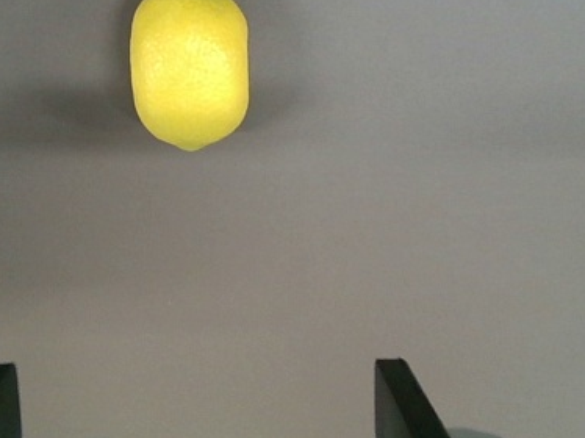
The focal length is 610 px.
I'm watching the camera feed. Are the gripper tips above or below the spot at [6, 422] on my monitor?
The gripper tips appear above the spot at [6, 422] in the image.
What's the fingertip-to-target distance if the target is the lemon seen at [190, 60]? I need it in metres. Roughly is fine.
That's about 0.15m.
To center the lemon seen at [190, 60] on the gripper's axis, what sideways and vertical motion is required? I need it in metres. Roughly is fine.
Go 0.01m to the left and 0.09m up.
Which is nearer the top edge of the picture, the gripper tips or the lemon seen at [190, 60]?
The lemon seen at [190, 60] is closer to the top edge than the gripper tips.
